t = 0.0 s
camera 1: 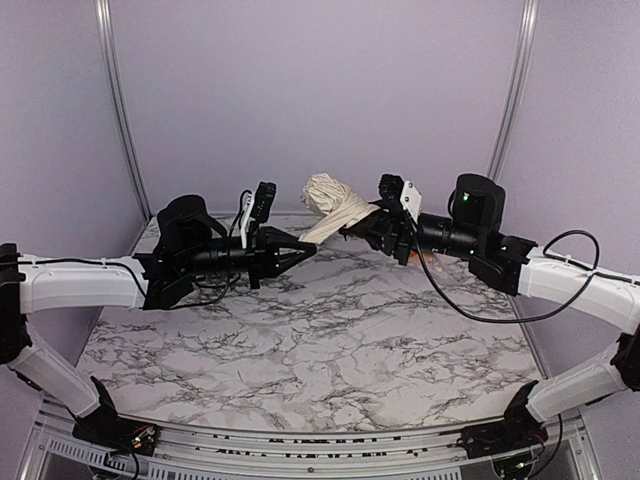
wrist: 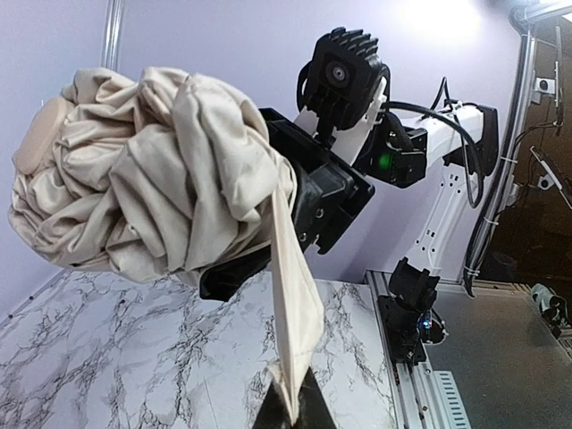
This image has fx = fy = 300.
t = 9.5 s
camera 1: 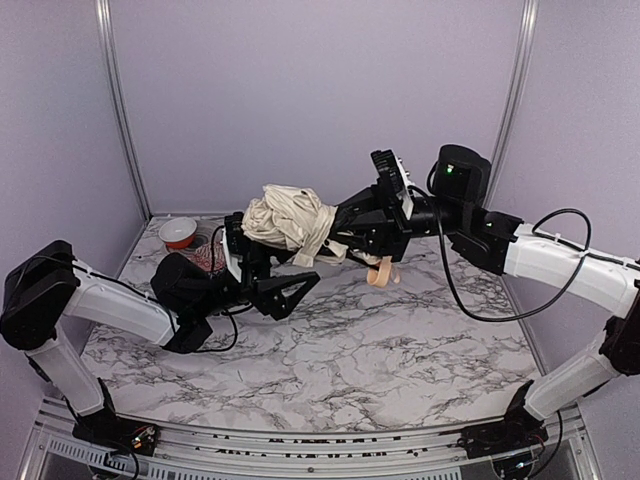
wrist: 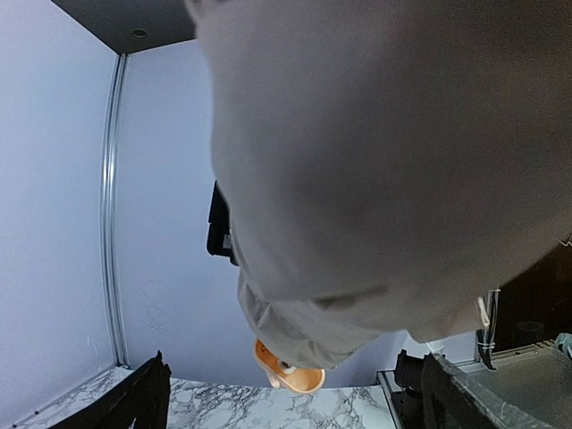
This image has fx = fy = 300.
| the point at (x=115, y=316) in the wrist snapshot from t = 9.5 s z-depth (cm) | 75 |
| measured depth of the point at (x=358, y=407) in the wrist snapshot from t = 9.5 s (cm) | 52 |
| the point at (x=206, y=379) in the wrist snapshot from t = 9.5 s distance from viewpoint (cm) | 72 |
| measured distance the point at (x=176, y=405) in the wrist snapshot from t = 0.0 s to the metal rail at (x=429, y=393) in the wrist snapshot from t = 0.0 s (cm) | 39 |
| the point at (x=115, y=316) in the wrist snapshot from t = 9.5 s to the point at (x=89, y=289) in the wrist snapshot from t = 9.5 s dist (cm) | 12 |
